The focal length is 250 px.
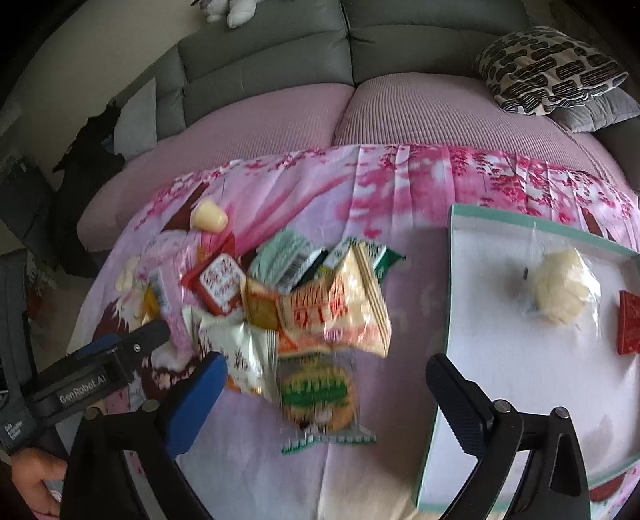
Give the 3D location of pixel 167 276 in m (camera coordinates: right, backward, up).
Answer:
(-0.133, -0.178, 0.005)

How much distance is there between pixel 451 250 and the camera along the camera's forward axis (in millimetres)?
166

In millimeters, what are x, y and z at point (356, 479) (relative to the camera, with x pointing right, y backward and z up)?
(21, -125, -132)

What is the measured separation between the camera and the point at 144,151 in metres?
0.816

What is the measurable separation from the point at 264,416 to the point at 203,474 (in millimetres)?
85

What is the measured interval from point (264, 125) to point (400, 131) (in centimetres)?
33.0

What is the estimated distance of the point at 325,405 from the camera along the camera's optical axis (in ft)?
0.463

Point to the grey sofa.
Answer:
[420, 52]

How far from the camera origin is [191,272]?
0.602 feet

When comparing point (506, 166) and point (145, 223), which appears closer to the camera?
point (506, 166)

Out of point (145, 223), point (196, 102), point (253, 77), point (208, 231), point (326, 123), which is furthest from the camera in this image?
point (196, 102)

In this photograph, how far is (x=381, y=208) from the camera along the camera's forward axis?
240 millimetres

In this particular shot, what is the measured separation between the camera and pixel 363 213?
0.241 metres

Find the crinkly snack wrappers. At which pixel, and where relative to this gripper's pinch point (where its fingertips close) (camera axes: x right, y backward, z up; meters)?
(336, 308), offset (0.006, -0.007, 0.022)

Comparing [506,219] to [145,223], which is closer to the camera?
[506,219]

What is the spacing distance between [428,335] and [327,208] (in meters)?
0.166

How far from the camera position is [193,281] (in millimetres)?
183

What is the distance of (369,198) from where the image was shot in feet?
0.825

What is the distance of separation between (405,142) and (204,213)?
306 mm
